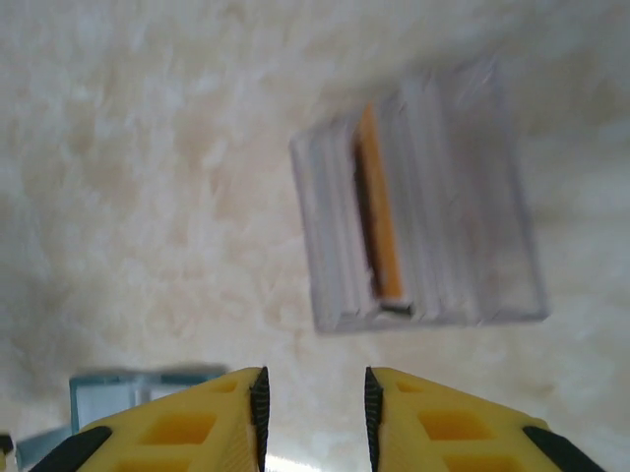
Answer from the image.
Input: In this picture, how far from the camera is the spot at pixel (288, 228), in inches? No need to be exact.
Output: 10 inches
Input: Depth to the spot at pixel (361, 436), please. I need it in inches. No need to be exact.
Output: 9 inches
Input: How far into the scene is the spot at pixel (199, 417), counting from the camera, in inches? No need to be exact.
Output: 3 inches
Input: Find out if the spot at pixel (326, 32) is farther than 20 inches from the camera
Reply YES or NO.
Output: NO
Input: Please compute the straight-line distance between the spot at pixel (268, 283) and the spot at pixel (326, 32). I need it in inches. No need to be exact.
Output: 7 inches
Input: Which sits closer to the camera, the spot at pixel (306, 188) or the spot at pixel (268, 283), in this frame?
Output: the spot at pixel (306, 188)
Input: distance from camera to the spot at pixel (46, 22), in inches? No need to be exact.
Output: 15 inches
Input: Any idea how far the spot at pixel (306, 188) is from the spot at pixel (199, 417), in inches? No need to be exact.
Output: 5 inches
